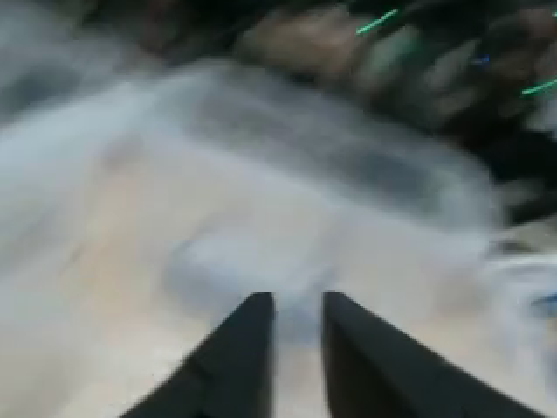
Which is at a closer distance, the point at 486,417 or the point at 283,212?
the point at 486,417

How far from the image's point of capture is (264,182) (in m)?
0.338

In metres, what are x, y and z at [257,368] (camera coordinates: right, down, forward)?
(-0.003, 0.021, 0.072)

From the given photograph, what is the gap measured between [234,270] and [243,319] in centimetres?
26.9

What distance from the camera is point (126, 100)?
0.353m

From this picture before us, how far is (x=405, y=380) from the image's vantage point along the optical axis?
7.0 centimetres

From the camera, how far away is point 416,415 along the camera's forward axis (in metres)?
0.062

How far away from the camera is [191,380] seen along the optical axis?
0.069 meters

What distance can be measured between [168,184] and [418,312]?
0.171 m

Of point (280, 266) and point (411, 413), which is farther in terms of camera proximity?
point (280, 266)

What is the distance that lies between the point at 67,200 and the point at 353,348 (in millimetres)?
259

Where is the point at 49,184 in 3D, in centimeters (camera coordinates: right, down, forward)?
(-12.1, -1.3, 29.2)

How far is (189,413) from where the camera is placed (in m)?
0.061

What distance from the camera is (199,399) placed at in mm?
63

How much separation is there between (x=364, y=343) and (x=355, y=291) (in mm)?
277

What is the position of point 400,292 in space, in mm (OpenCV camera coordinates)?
(74, 51, 348)

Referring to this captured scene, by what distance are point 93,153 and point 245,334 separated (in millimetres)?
260

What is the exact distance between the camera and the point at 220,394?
0.065 m

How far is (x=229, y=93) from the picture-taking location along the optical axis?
50.4 cm

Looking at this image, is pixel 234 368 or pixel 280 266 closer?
pixel 234 368
